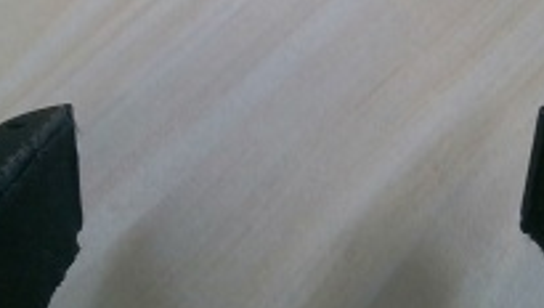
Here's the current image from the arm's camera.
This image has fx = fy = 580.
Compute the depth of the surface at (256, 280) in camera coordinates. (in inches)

Around 4.7in

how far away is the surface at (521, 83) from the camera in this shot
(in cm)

Around 13.9cm

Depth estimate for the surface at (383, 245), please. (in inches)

Around 4.8in

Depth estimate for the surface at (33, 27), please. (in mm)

Around 138mm

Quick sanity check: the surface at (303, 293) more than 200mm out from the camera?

No

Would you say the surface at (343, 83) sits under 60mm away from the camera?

No

